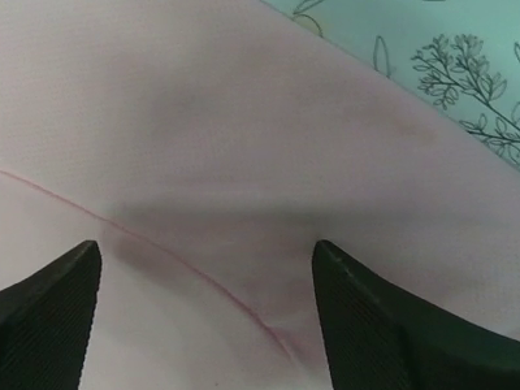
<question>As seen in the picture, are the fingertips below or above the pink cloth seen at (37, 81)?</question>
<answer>Below.</answer>
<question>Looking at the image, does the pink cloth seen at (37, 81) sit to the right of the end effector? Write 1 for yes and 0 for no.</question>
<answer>0</answer>
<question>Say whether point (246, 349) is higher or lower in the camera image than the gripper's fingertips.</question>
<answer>Lower.</answer>
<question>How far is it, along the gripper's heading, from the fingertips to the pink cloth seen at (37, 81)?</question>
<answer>4.0 cm.</answer>
